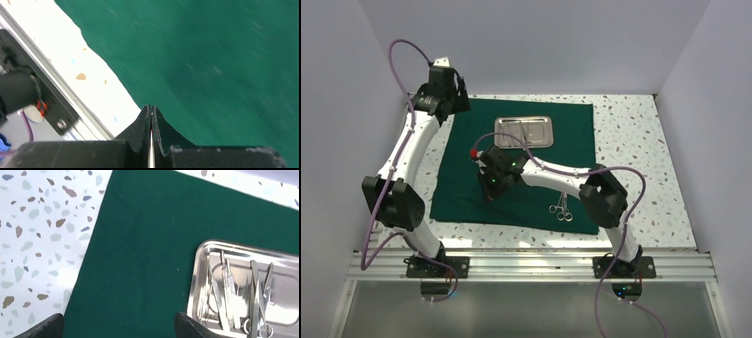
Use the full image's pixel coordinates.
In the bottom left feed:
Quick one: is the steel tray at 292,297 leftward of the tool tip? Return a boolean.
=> false
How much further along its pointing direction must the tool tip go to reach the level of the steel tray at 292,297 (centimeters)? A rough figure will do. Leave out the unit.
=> 16
